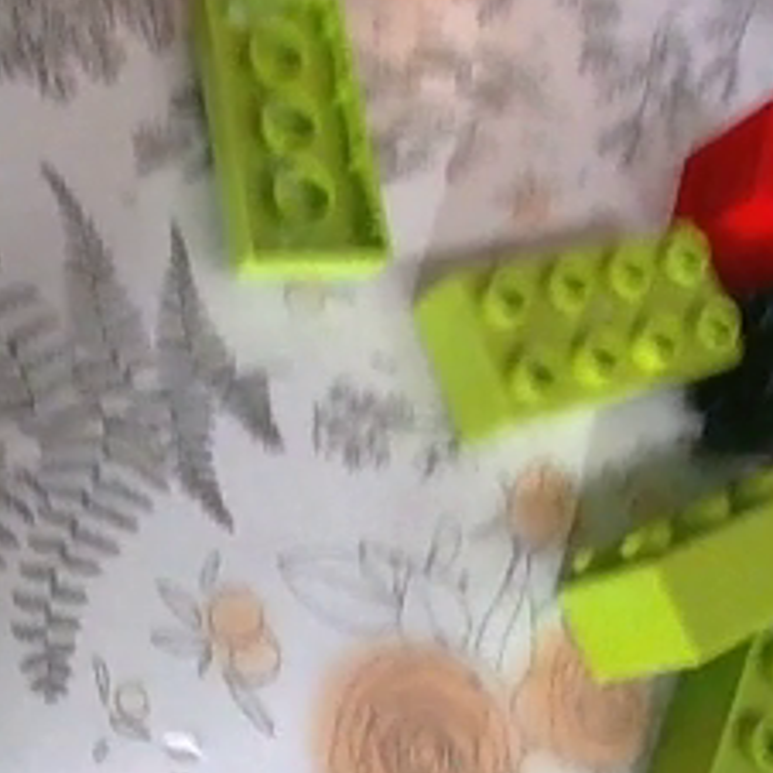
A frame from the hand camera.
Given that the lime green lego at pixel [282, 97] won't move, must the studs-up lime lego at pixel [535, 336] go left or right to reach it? Left
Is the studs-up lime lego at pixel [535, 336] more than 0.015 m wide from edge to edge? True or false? True
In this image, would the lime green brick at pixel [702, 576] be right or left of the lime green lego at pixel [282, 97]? Right
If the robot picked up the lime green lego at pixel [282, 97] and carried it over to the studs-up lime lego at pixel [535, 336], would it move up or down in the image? Down
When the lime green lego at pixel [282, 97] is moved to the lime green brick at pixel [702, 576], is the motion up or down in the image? Down
